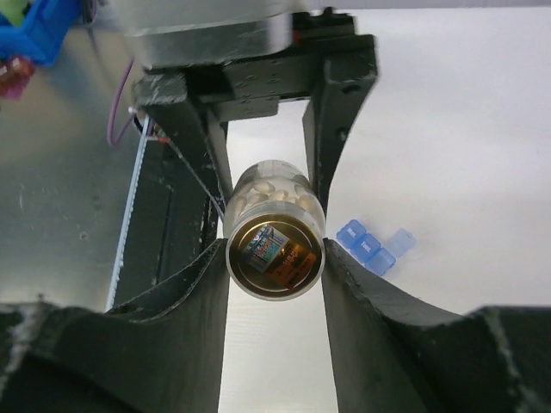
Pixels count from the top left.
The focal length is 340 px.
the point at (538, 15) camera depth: 66 centimeters.
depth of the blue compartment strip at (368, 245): 48 centimeters.
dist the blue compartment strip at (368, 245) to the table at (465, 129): 28 centimeters.
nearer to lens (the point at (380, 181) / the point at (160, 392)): The point at (160, 392).
